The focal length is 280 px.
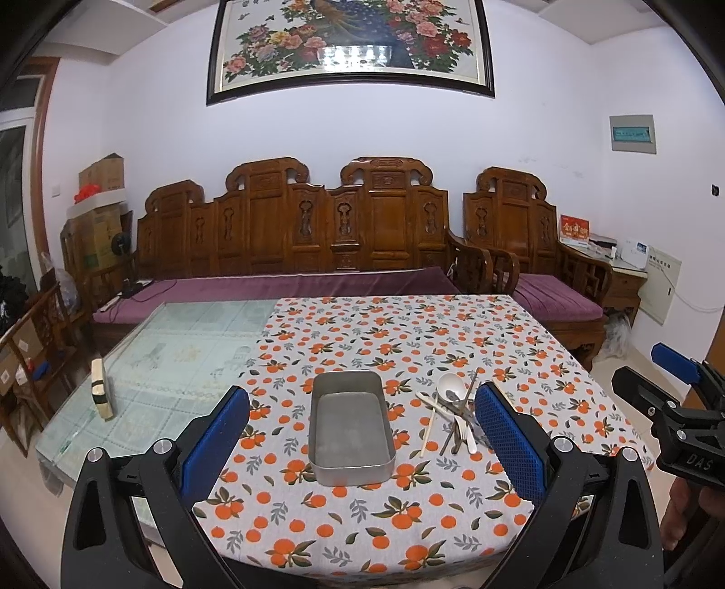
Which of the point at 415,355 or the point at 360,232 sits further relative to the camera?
the point at 360,232

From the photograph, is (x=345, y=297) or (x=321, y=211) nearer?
(x=345, y=297)

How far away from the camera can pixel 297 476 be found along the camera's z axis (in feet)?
1.18

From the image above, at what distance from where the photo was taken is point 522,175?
4.636 feet

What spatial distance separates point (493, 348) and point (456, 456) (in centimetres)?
35.6

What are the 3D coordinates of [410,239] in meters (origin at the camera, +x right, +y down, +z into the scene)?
(0.277, -0.387, 1.530)

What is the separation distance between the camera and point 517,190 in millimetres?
1447

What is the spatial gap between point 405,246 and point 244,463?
4.532 feet

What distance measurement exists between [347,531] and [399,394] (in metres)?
0.29

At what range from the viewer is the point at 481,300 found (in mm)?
926

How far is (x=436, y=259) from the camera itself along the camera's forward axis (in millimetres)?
1548

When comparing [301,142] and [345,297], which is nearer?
[345,297]

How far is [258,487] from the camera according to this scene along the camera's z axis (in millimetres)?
332

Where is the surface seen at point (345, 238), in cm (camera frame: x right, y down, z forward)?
(-9.2, -38.8, 153.0)

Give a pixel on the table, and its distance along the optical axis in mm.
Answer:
(390, 517), 298 mm

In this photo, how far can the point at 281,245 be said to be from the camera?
1.53m

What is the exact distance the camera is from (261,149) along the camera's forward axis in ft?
4.59

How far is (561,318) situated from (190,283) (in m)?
2.01
